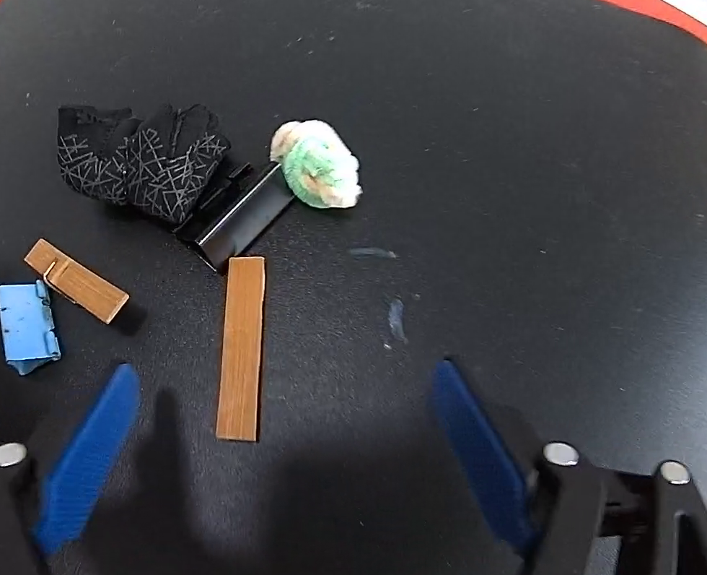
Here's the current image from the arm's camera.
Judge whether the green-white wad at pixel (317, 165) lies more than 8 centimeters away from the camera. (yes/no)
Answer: yes
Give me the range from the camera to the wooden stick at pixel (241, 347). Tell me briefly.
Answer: Looks like 13 centimeters.
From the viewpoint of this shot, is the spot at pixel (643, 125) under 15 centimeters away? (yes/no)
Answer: no
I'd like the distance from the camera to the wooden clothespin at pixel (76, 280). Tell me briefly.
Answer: Somewhere near 13 centimeters.
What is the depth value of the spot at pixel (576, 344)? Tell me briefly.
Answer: About 14 centimeters.
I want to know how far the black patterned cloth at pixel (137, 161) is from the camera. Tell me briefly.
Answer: It's 13 centimeters away.
